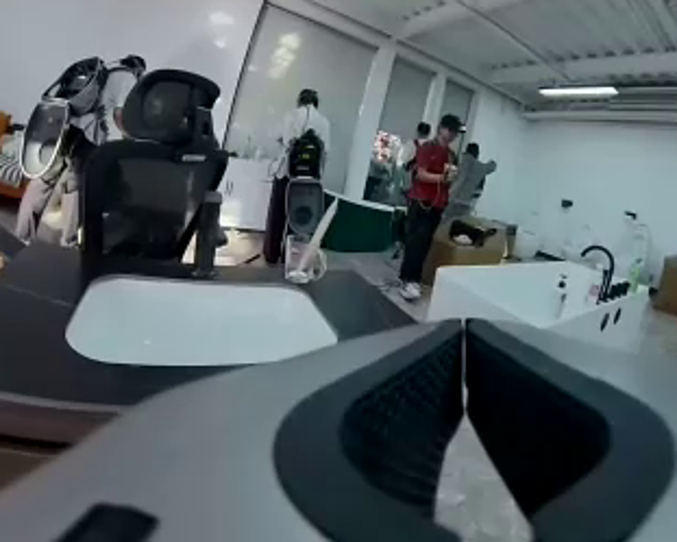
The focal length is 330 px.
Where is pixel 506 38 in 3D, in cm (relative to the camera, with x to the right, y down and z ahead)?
(176.9, -262.1, 273.9)

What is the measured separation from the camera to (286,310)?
2.407 ft

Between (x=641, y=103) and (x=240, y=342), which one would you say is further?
(x=641, y=103)

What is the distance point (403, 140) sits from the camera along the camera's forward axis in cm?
438.4

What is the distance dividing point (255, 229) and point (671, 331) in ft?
13.96

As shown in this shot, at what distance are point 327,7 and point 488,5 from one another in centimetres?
198.5

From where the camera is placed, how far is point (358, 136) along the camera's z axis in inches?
160.16

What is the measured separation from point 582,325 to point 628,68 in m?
3.16

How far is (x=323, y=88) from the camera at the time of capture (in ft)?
12.10

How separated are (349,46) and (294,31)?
0.72 metres

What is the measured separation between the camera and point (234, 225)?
3400 mm

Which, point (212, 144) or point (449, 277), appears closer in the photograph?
point (212, 144)

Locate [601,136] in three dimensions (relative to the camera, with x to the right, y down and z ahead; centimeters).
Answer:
(374.7, -179.5, 341.9)

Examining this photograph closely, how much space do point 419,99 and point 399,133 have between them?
629 mm

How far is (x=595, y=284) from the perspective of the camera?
4.236 feet

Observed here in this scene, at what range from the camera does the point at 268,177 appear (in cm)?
330.3

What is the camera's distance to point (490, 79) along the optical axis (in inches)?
150.44

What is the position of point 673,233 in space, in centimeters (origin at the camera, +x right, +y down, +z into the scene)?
(419.0, -14.1, 281.3)

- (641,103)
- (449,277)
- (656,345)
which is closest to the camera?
(449,277)

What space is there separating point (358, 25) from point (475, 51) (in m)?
1.64

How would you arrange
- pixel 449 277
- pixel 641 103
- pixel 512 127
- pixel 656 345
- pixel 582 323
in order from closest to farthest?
pixel 582 323
pixel 449 277
pixel 656 345
pixel 641 103
pixel 512 127

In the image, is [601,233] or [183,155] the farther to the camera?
[601,233]

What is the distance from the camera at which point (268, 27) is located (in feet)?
10.42
